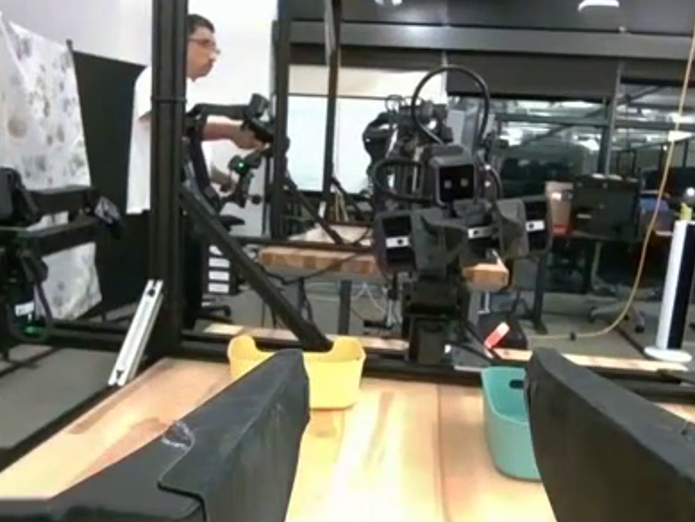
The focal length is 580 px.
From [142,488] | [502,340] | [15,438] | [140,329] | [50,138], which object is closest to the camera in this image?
[142,488]

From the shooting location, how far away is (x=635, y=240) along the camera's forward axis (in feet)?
12.640

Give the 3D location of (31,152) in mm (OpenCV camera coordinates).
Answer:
(-1699, -580, 3193)

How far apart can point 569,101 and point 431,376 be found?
3.649 metres

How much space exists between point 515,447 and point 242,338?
351 mm

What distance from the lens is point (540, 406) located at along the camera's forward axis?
9.6 centimetres

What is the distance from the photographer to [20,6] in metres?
3.358

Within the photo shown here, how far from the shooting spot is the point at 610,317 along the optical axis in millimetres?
4455

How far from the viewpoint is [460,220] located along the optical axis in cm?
59.6

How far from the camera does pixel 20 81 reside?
314.9cm

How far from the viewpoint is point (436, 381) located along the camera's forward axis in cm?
75.9

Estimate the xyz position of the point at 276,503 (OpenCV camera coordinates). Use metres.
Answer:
(-0.010, 0.036, 0.085)

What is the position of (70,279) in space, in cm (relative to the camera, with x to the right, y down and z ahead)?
(-166.2, 11.5, 354.0)

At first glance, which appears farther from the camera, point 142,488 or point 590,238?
point 590,238

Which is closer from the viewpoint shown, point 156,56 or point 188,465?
point 188,465

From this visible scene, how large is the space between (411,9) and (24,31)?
227.5cm

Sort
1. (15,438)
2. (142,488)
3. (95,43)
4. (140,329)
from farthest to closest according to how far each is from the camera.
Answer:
(95,43)
(140,329)
(15,438)
(142,488)

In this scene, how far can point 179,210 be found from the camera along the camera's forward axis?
30.64 inches

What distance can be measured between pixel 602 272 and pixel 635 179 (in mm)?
810

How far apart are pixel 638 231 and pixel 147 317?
3.828 m

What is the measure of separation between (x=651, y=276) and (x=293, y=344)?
4.105 m

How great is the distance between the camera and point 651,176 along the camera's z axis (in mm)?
3946

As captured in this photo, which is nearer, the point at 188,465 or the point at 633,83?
the point at 188,465
